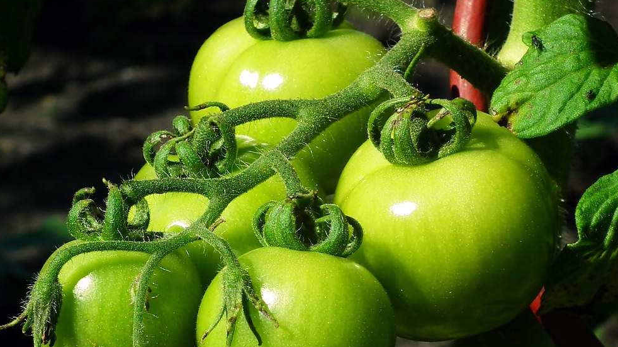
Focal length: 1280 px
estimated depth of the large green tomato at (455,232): 0.37 metres.
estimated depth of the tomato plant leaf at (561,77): 0.39 metres.
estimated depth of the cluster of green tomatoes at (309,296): 0.35 metres.
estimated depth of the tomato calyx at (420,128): 0.37 metres.
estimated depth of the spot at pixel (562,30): 0.40 metres.
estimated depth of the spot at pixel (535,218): 0.38 metres.
